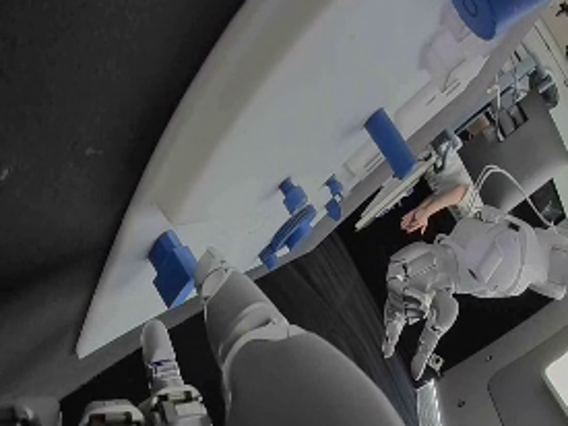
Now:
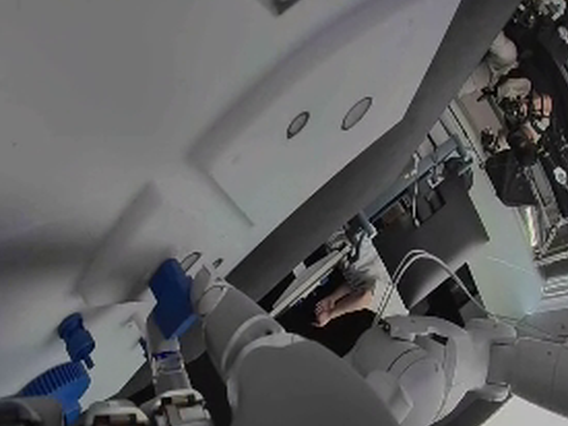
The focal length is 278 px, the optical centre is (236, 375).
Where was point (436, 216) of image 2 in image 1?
[519, 131]
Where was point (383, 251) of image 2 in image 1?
[468, 162]
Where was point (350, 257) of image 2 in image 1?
[436, 167]
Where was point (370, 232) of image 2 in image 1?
[456, 144]
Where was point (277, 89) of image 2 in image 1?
[421, 105]
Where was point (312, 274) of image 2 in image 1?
[399, 184]
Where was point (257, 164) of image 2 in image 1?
[406, 128]
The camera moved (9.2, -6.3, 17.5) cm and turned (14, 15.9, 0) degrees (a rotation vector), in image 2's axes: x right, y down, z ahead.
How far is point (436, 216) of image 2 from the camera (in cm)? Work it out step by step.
Same point in image 1: (519, 131)
Lens distortion: too large to triangulate
Estimated depth ≈ 112.1 cm
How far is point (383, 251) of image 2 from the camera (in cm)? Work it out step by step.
Same point in image 1: (468, 162)
Lens distortion: too large to triangulate
Estimated depth ≈ 129.9 cm
